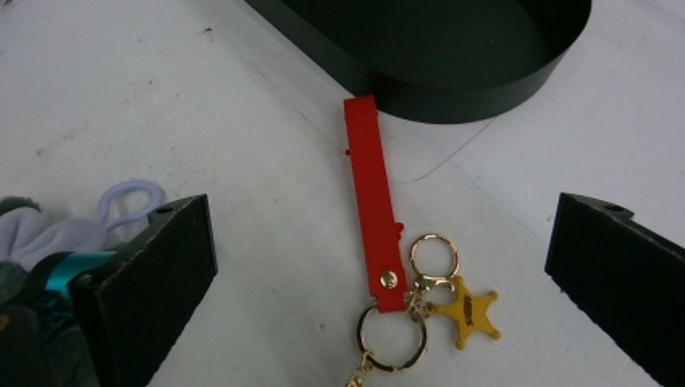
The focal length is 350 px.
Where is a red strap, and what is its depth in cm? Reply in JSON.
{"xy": [382, 229], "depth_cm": 16.0}
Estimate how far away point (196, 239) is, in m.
0.085
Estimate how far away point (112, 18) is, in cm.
23.1
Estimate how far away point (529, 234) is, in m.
0.165
